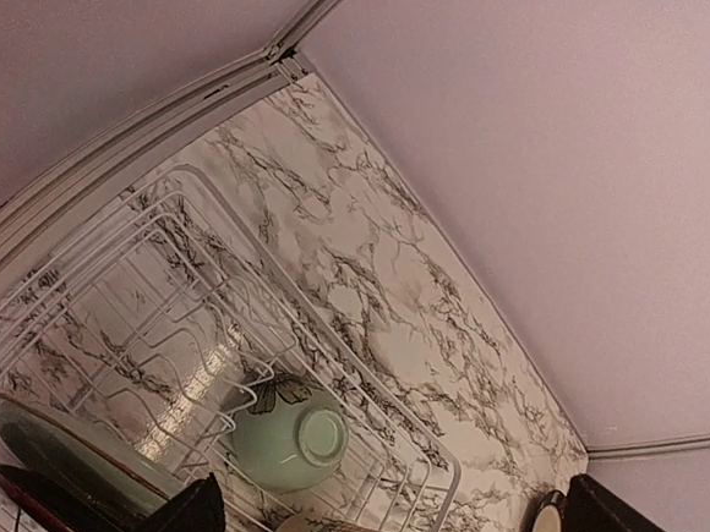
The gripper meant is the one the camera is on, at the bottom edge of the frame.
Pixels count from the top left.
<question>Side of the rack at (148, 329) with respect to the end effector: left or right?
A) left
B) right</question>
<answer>A) left</answer>
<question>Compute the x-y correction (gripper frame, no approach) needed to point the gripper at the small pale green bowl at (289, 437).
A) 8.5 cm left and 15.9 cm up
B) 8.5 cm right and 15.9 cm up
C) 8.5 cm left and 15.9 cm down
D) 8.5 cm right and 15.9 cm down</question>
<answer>C) 8.5 cm left and 15.9 cm down</answer>
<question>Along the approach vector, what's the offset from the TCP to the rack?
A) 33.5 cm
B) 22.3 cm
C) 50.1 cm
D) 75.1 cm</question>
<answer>B) 22.3 cm</answer>
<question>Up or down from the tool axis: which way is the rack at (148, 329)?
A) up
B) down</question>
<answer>B) down</answer>
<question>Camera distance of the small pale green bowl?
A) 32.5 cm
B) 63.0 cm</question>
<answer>A) 32.5 cm</answer>
